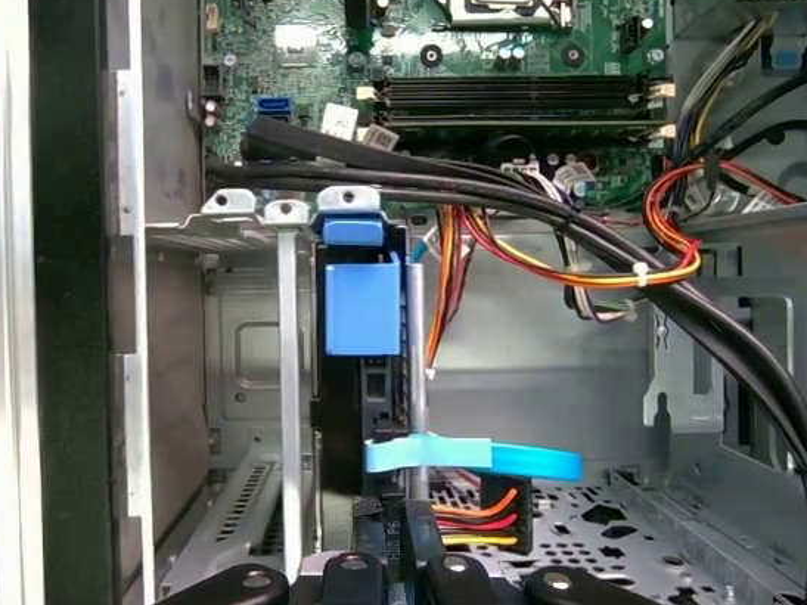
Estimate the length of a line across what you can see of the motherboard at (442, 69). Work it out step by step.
Real size ≈ 24.5 cm
Opposite edges: (202, 69), (666, 69)
Size in the image = 666 - 202 = 464 px
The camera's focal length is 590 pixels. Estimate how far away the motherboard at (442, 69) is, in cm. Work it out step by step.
Distance from the camera = focal length × real size / size in the image = 590 × 24.5 / 464 = 31.2 cm
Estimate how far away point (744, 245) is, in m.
0.252
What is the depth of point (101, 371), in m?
0.151
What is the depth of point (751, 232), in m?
0.247
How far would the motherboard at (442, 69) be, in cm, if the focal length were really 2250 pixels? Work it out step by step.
Distance from the camera = focal length × real size / size in the image = 2250 × 24.5 / 464 = 118.8 cm
